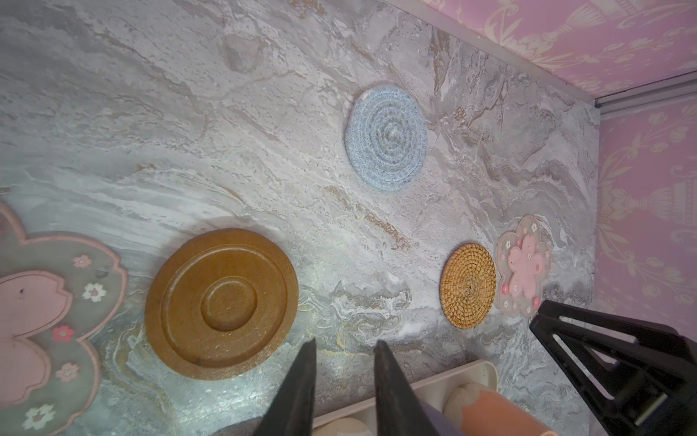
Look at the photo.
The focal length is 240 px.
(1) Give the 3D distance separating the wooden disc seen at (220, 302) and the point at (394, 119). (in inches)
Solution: 9.2 inches.
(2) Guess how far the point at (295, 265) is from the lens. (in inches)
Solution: 9.0 inches.
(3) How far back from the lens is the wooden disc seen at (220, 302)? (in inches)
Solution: 7.7 inches.
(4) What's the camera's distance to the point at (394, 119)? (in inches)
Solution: 10.5 inches.
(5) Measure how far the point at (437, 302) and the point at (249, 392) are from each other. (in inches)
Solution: 8.9 inches.
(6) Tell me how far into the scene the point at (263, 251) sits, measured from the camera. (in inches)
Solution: 8.0 inches.
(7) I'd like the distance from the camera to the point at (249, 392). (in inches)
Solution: 8.3 inches.
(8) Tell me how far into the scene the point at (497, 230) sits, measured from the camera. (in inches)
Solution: 14.3 inches.
